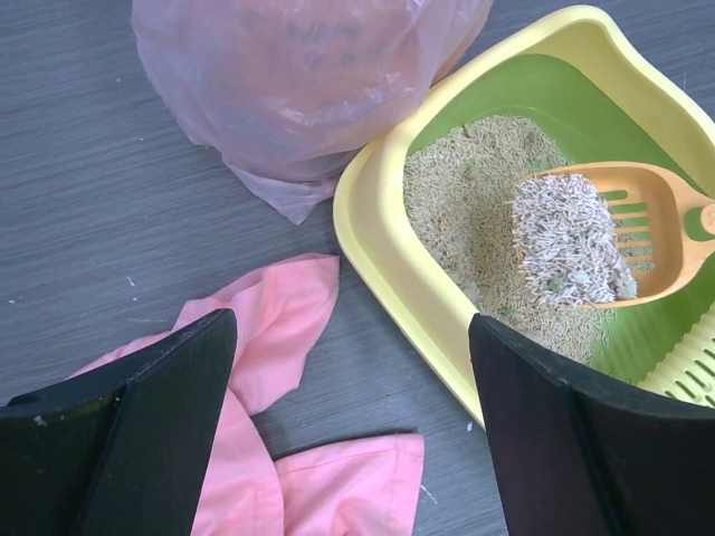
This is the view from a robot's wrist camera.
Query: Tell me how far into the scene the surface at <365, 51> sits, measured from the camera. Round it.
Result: 0.23 m.
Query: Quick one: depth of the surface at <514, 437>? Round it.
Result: 0.11 m.
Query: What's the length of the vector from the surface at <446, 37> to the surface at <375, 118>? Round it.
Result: 0.06 m.
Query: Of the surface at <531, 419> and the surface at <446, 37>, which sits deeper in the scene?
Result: The surface at <446, 37>.
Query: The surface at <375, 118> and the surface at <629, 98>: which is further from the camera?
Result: The surface at <629, 98>.
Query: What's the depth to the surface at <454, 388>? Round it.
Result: 0.33 m.
